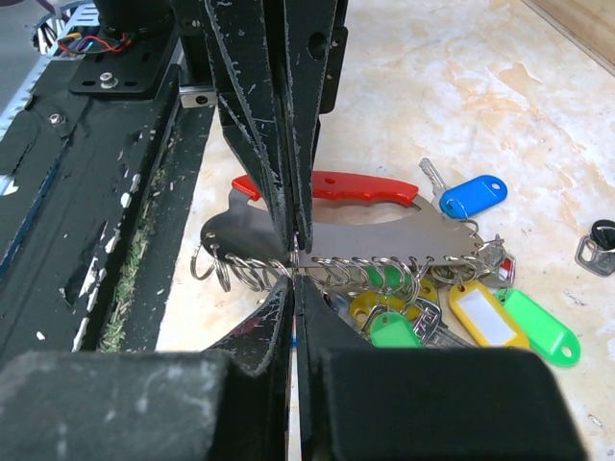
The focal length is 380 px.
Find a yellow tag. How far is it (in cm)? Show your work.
Pixel: (492, 327)
Opposite edges: (470, 333), (502, 308)
Span in pixels = √((502 - 470)² + (333 - 308)²) = 41 px
True span ≈ 2.2 cm
Depth = focal length · true span / span in pixels = 380 · 2.2 / 41 = 20.4 cm
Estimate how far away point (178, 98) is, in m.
0.323
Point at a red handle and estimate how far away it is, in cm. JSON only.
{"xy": [330, 184], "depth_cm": 23.8}
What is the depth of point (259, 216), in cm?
18.7
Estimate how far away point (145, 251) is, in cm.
25.2
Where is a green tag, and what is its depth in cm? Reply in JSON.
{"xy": [553, 341], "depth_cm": 19.1}
